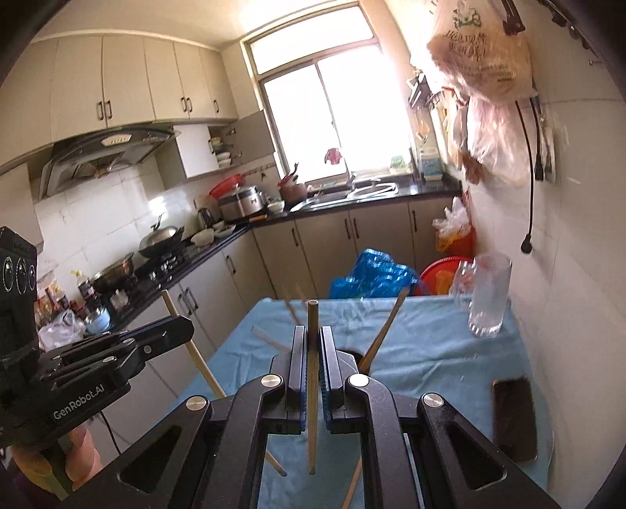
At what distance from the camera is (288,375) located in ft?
0.28

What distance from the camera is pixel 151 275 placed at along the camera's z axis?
1.09 m

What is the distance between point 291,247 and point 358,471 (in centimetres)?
151.2

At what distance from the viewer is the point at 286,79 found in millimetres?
1637

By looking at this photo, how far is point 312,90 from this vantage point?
1629 mm

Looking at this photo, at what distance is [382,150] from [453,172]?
0.69 metres

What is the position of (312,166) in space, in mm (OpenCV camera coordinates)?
(37, -914, 1974)

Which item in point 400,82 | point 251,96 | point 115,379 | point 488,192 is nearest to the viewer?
point 115,379

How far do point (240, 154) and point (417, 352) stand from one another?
2187mm

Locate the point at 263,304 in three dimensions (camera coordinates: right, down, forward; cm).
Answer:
(-14.0, 10.4, 73.3)

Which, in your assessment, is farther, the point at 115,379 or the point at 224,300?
the point at 224,300

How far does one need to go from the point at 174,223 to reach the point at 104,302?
0.95m

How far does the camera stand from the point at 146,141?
962 millimetres

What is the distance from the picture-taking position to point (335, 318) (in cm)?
58.3

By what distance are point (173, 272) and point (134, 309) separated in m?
0.34

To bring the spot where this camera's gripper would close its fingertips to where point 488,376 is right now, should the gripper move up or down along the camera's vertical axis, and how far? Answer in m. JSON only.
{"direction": "down", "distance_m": 0.146}

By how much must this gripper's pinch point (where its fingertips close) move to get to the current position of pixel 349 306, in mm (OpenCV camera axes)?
(106, 56, 481)

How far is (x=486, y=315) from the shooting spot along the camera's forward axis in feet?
1.21

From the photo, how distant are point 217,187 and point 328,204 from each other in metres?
1.03

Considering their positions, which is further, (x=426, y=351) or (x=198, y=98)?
(x=198, y=98)

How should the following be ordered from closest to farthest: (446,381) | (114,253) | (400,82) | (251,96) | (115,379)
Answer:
(115,379), (446,381), (114,253), (400,82), (251,96)

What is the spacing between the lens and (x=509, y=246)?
0.59m

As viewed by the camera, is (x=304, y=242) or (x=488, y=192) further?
(x=304, y=242)

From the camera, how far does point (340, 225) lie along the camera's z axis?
4.845 ft

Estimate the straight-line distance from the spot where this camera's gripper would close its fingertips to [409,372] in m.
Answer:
0.34

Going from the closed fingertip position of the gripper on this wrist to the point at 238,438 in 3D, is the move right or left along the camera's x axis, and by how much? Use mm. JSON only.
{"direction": "left", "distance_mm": 20}

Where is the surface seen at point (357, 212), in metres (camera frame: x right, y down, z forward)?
(0.294, -0.352, 1.401)
